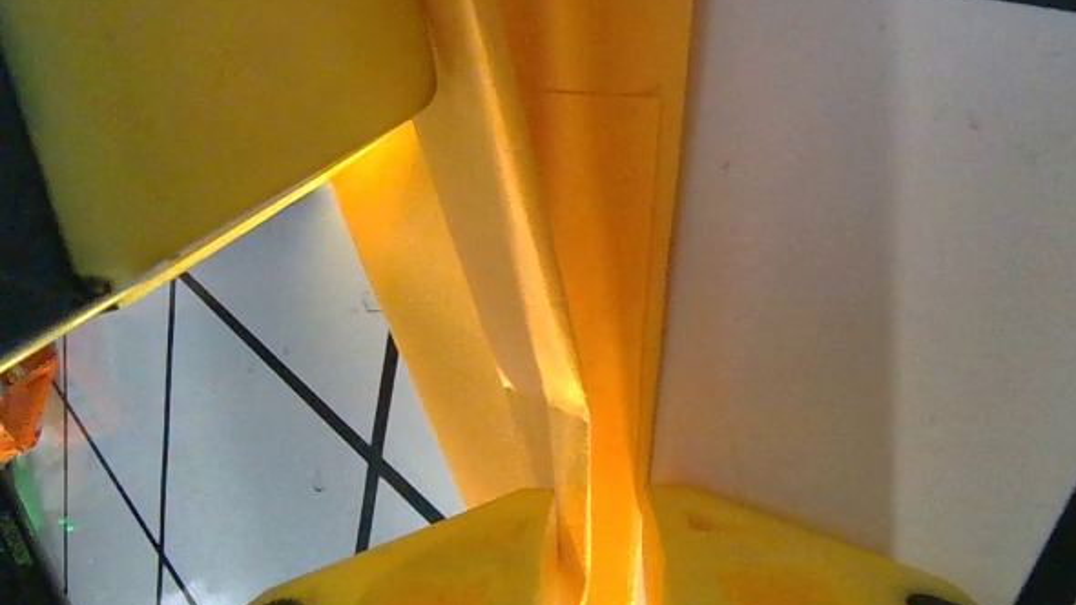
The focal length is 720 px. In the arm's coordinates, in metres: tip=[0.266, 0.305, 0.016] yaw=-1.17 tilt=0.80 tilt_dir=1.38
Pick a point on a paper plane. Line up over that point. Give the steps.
Paper plane: at (584, 88)
Spot straight below the gripper: (601, 523)
Gap right in the image ≈ 0.001 m
Gap up in the image ≈ 0.056 m
Image right, in the arm's axes = (cos(yaw), sin(yaw)) = (cos(-1.17), sin(-1.17)) = (0.390, -0.921)
Image up, in the arm's axes = (-sin(yaw), cos(yaw)) = (0.921, 0.390)
Move = gap right × image right + gap up × image up = 0.001 × (0.390, -0.921) + 0.056 × (0.921, 0.390) = (0.052, 0.021) m
Target = tip + move = (0.266, 0.305) + (0.052, 0.021) = (0.318, 0.326) m
Length of the move = √(0.052² + 0.021²) = 0.056 m
Lined up to begin with (within 0.02 m)? 0.056 ≥ 0.02, so no
